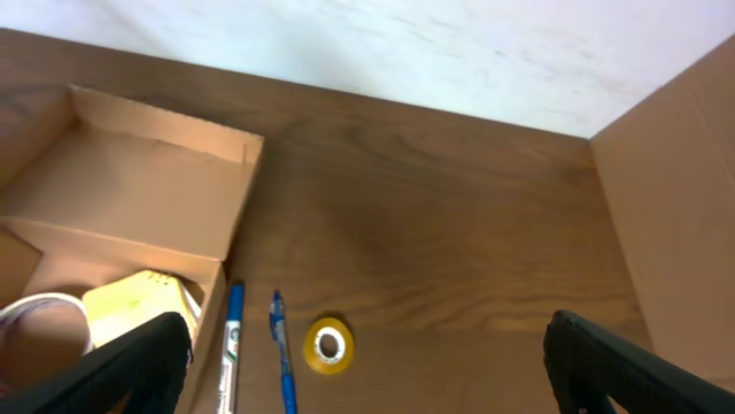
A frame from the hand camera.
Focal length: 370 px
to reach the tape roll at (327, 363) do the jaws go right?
nope
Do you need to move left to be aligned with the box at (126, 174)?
yep
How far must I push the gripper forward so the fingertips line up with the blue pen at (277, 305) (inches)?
Around 10.3 in forward.
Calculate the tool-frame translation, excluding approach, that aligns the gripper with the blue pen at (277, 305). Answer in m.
Move 0.100 m left and 0.206 m down.
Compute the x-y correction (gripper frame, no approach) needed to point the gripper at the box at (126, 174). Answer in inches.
Move the gripper 9.2 in left and 2.0 in down.
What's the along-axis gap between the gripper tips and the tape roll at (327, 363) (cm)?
That'd be 22.0 cm.
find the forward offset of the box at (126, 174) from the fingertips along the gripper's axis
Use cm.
That'd be 26.8 cm.
